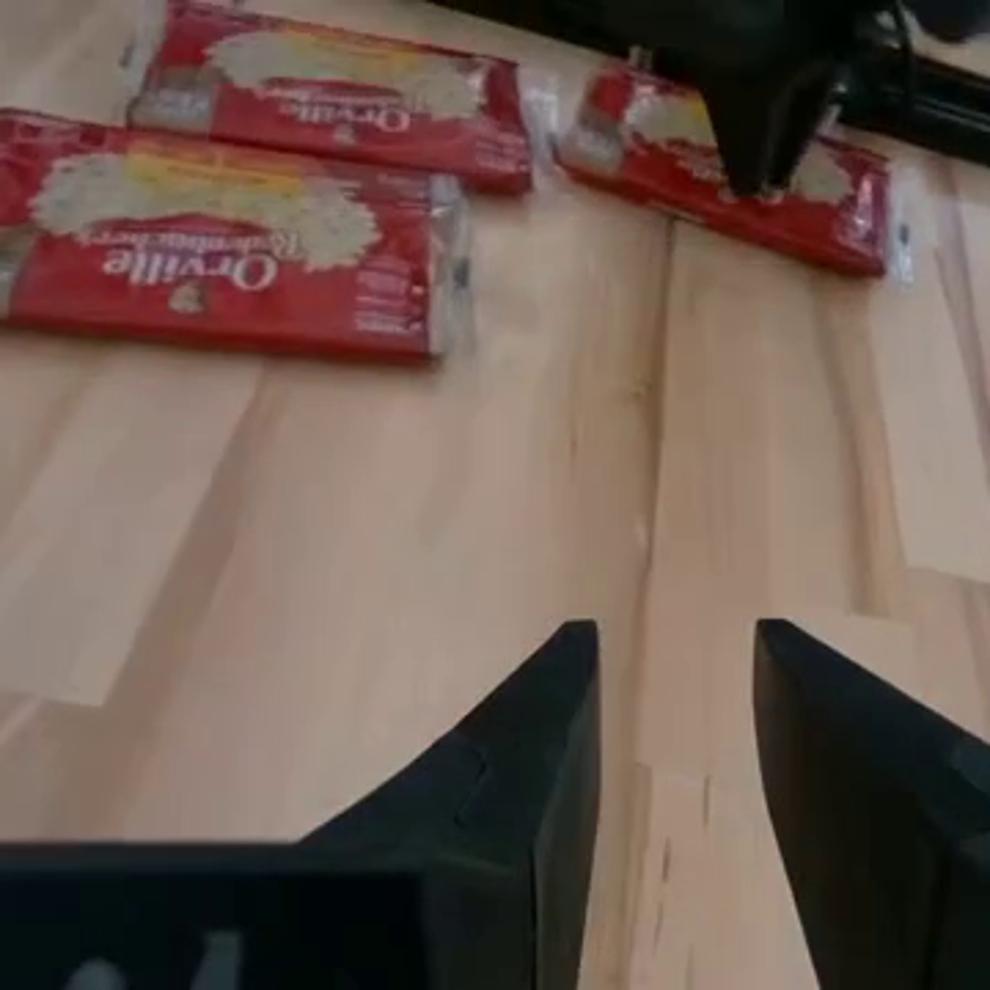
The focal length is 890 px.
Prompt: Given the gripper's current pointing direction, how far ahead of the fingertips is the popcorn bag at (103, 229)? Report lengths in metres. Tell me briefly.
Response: The approach depth from the fingertips to the popcorn bag at (103, 229) is about 0.224 metres.

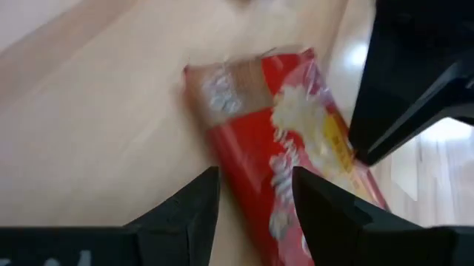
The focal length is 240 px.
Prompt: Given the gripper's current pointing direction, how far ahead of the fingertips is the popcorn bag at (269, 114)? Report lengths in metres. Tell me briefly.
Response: The approach depth from the fingertips to the popcorn bag at (269, 114) is about 0.025 metres.

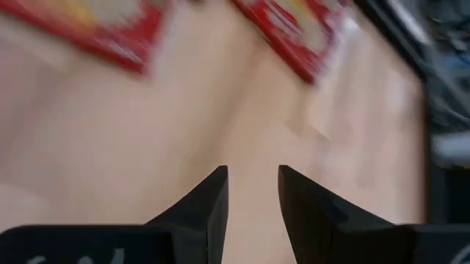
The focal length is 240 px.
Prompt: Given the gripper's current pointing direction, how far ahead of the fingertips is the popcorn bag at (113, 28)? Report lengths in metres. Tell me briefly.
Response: The approach depth from the fingertips to the popcorn bag at (113, 28) is about 0.102 metres.

